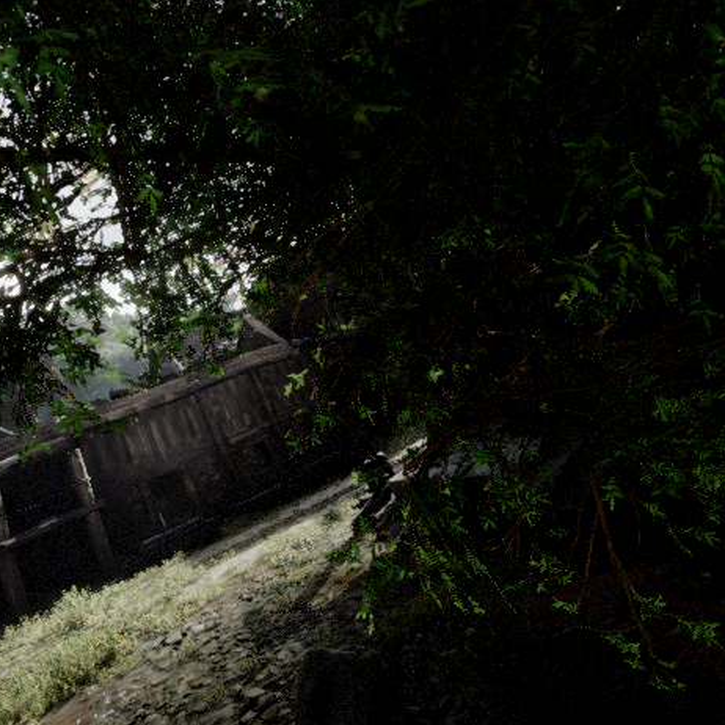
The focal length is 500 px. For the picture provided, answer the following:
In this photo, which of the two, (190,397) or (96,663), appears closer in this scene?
(96,663)

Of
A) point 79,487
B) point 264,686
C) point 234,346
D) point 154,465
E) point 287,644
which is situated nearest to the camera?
point 264,686

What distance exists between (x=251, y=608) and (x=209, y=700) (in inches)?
104

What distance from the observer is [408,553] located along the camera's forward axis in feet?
31.9

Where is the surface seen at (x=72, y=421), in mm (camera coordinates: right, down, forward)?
(-617, 122, 1104)

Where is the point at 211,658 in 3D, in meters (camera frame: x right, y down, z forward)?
(-2.39, 4.65, 8.42)

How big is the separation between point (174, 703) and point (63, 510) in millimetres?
11798

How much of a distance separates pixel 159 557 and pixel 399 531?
9025 mm

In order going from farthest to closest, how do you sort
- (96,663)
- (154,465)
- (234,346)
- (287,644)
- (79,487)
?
(234,346), (154,465), (79,487), (96,663), (287,644)

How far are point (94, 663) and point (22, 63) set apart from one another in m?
11.4

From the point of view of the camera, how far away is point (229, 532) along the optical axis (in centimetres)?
1606

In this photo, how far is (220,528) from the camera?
55.8ft

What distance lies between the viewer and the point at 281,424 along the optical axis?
22337 millimetres

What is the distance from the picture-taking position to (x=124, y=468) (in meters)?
19.2

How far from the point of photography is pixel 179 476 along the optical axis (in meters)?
20.0

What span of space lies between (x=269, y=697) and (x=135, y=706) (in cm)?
242

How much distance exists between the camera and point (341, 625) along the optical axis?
7961mm

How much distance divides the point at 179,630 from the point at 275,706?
436cm

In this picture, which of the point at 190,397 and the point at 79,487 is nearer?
the point at 79,487

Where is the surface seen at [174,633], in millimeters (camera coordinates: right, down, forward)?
(-3524, 5065, 10015)

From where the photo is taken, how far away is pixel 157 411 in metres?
20.2

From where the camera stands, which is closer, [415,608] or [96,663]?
[415,608]

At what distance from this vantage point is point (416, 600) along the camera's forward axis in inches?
301
